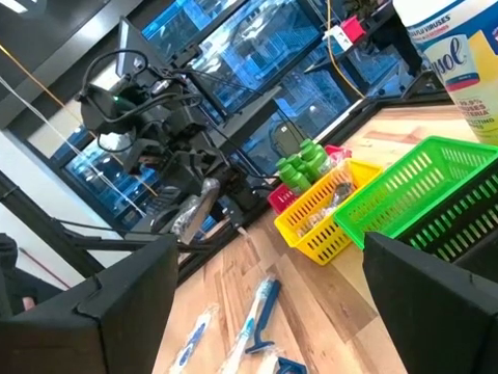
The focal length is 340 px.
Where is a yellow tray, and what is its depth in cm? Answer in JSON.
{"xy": [324, 242], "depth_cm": 43.0}
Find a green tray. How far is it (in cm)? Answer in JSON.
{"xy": [441, 164], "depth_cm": 39.6}
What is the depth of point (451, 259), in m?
0.305
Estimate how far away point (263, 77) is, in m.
3.500
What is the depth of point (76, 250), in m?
0.724
